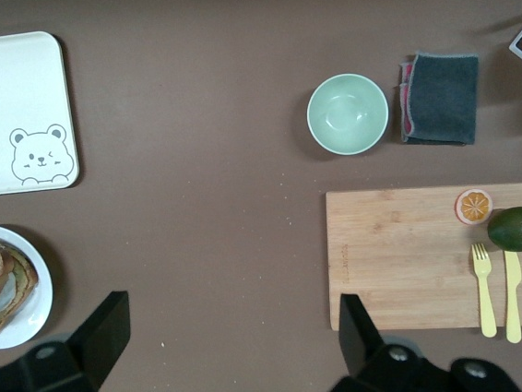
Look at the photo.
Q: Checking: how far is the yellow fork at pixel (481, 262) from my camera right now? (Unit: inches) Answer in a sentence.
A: The yellow fork at pixel (481, 262) sits 22 in from the camera.
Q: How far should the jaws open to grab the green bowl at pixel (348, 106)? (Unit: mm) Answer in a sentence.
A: A grasp on the green bowl at pixel (348, 106) requires a jaw opening of about 119 mm.
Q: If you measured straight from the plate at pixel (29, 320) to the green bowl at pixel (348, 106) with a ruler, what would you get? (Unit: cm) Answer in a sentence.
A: The green bowl at pixel (348, 106) lies at a distance from the plate at pixel (29, 320) of about 68 cm.
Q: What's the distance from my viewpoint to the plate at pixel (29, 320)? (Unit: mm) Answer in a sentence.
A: The distance between the lens and the plate at pixel (29, 320) is 640 mm.
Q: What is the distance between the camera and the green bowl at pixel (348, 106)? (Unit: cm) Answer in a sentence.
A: The green bowl at pixel (348, 106) sits 57 cm from the camera.
